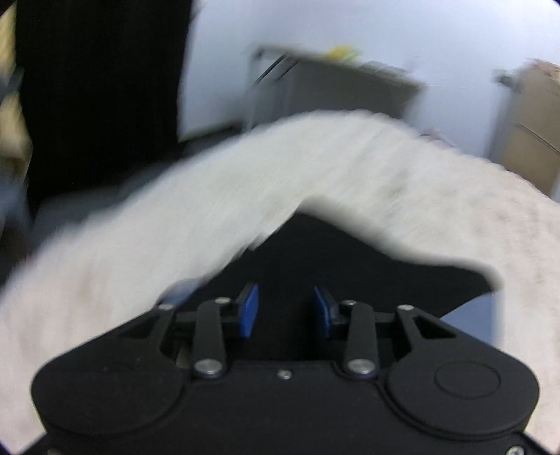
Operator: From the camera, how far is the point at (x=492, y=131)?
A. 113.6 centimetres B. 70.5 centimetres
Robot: A
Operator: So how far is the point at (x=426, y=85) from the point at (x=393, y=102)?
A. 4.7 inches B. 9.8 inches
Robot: B
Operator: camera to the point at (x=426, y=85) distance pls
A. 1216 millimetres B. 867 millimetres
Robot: A
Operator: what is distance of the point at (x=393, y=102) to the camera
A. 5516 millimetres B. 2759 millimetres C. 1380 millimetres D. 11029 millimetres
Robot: C
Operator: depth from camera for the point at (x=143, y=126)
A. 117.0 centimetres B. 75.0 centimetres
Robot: A
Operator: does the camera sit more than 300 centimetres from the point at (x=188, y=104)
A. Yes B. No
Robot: B
